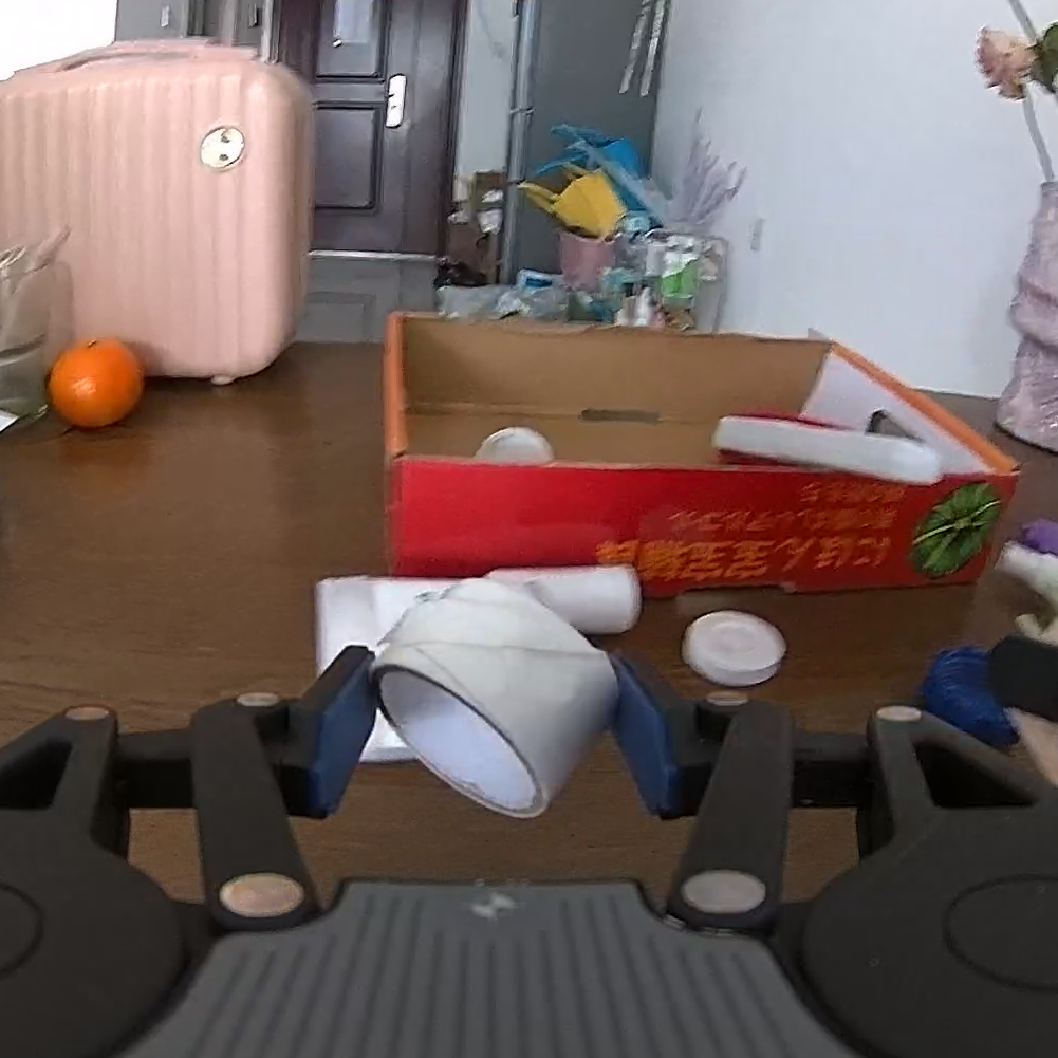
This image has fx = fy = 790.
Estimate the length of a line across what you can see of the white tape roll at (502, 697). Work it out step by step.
Physical size ≈ 4.2 cm
Edges: (397, 621), (582, 759)
Apparent size = √((582 − 397)² + (759 − 621)²) = 231 px
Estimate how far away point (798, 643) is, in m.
0.336
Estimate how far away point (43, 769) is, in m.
0.080
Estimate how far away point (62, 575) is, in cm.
33.5
